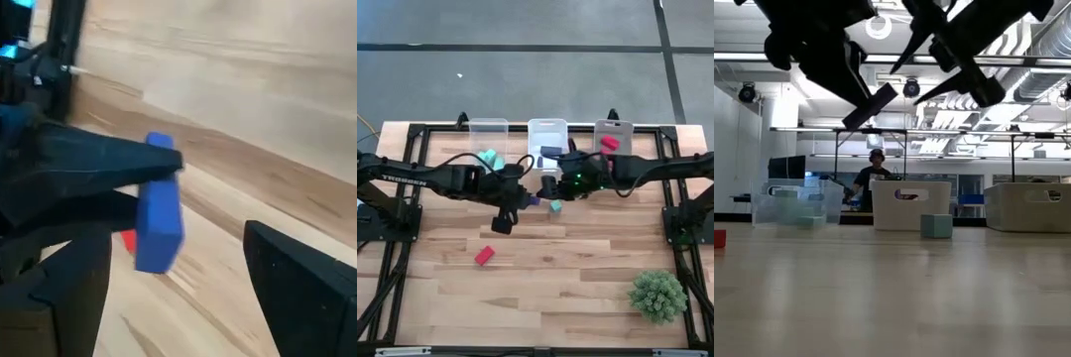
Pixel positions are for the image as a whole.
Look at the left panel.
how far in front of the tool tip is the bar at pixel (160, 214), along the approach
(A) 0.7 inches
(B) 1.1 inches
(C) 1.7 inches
A

